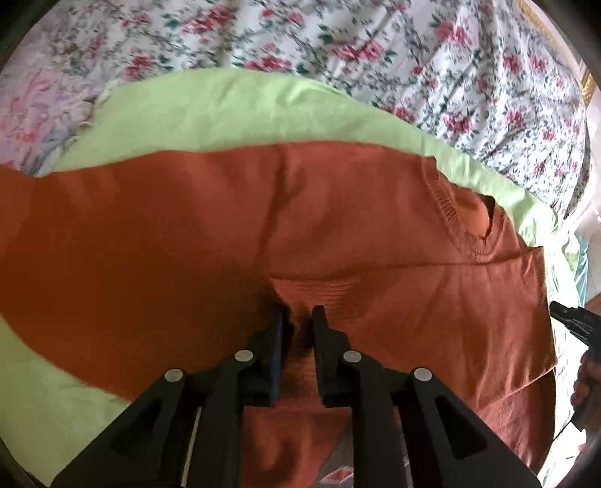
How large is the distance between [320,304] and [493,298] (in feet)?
0.73

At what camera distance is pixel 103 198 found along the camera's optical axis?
0.451 feet

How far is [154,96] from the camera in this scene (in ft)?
0.57

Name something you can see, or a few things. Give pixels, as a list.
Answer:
- flowered sheet [470,75]

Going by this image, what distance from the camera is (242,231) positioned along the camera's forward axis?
0.15 m

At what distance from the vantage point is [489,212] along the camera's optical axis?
0.780ft

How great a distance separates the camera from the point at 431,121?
0.769 feet

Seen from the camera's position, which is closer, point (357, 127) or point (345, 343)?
point (345, 343)

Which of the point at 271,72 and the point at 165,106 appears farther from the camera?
the point at 271,72

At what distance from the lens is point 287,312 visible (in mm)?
117

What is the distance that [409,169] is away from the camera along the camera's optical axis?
8.08 inches

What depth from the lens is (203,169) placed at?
0.524ft

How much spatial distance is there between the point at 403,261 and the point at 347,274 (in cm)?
5.6

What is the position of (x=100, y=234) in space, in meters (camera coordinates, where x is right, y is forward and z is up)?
(-0.146, 0.127, 0.014)

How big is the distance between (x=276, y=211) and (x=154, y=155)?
0.378ft

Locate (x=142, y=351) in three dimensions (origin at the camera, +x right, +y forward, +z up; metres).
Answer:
(-0.094, 0.110, -0.060)

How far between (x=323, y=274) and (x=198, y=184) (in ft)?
0.36
